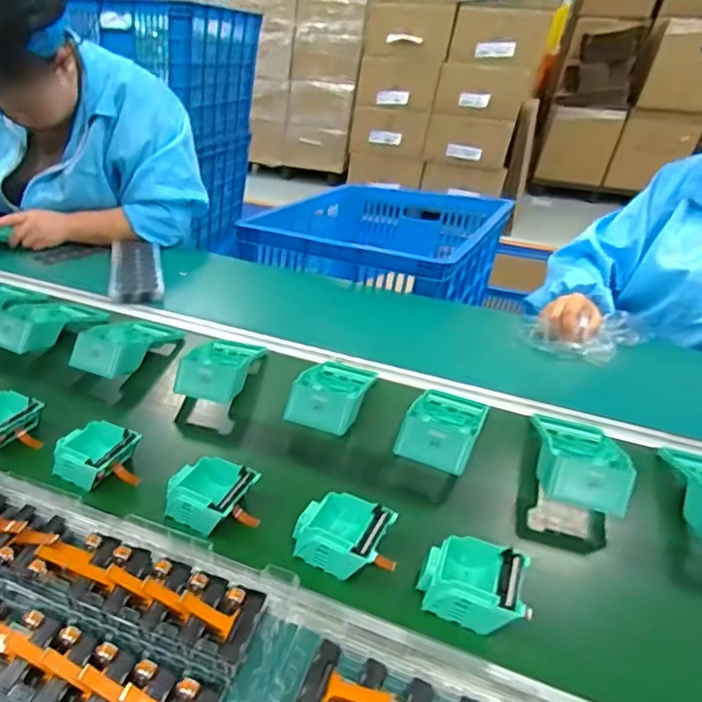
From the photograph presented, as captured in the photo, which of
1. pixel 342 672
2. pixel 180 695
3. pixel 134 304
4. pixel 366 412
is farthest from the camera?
pixel 134 304

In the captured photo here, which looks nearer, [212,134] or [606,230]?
[606,230]

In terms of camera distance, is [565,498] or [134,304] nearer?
[565,498]

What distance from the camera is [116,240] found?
3.866 ft

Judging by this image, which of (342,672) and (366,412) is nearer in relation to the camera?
(342,672)

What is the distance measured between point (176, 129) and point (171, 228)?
0.213 metres

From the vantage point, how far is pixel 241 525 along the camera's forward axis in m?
0.552

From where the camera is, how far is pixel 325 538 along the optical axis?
51.6 cm

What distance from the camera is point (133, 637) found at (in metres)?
0.376

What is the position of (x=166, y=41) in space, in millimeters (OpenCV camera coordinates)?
(-612, -967, 1912)

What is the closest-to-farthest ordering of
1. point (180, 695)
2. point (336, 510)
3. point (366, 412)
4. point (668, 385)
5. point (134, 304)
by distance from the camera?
point (180, 695)
point (336, 510)
point (366, 412)
point (134, 304)
point (668, 385)

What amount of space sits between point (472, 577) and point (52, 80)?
1.166m

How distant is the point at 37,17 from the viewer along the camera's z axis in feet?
3.555

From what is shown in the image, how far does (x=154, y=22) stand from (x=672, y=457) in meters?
1.914

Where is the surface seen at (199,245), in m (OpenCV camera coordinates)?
(-0.640, -0.423, 2.368)

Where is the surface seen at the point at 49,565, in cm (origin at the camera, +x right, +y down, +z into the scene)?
(-25.1, 17.7, 41.6)

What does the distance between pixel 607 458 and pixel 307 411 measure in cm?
34.5

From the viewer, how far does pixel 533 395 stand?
4.213ft

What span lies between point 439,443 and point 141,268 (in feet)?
2.236

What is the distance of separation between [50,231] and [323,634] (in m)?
1.053

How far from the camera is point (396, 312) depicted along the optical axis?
1.331 m

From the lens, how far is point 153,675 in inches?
13.88

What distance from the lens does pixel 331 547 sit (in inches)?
19.91
